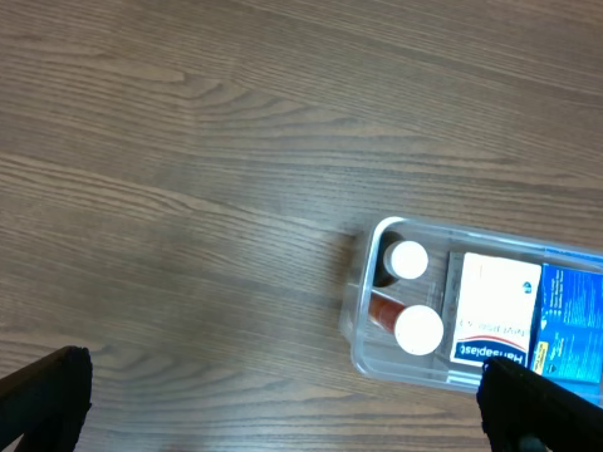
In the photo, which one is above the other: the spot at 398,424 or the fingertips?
the fingertips
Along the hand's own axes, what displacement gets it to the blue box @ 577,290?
right by 11.6 inches / down by 6.4 inches / forward by 10.5 inches
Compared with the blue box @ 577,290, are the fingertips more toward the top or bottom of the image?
bottom
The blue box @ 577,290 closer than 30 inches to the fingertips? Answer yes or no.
yes
